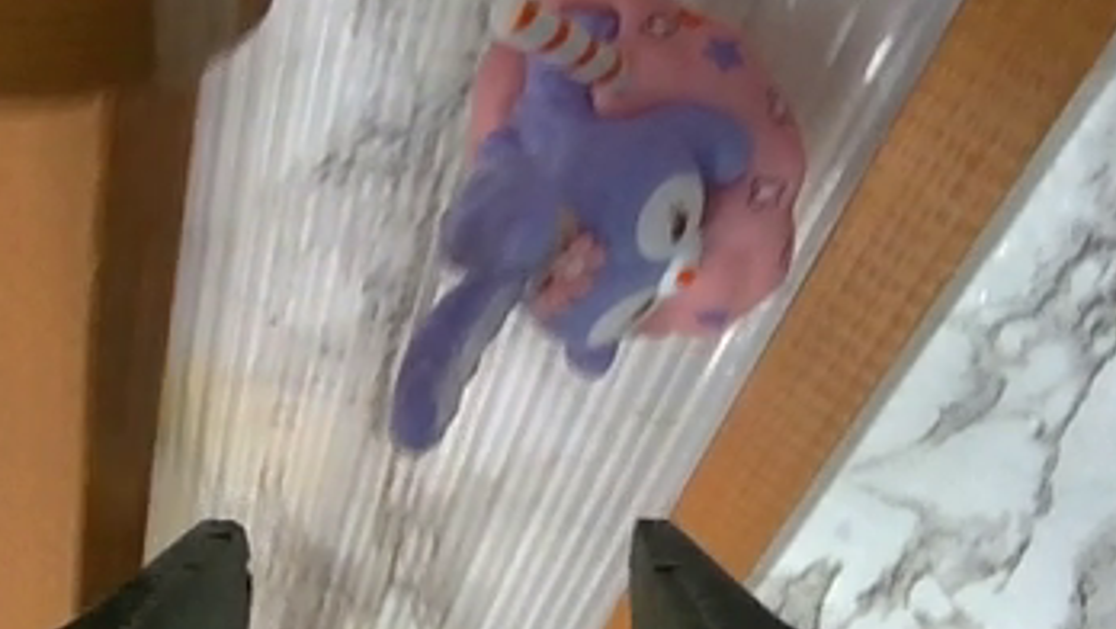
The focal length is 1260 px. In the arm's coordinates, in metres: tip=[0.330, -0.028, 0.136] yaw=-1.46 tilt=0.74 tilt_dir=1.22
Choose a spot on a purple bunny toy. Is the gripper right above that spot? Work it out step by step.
Purple bunny toy: pixel (575, 223)
Where the gripper would land: (760, 293)
Offset right in the image ~ -0.013 m
Offset up in the image ~ 0.022 m
Image right, in the arm's axes = (cos(yaw), sin(yaw)) = (cos(-1.46), sin(-1.46)) = (0.111, -0.994)
Image up, in the arm's axes = (-sin(yaw), cos(yaw)) = (0.994, 0.111)
Move = offset right * image right + offset up * image up = -0.013 * (0.111, -0.994) + 0.022 * (0.994, 0.111) = (0.020, 0.015) m
Goal = tip + move = (0.330, -0.028) + (0.020, 0.015) = (0.350, -0.013) m
Distance to move = sqrt(0.020**2 + 0.015**2) = 0.025 m
Lined up (within 0.02 m)? 0.025 >= 0.02, so no
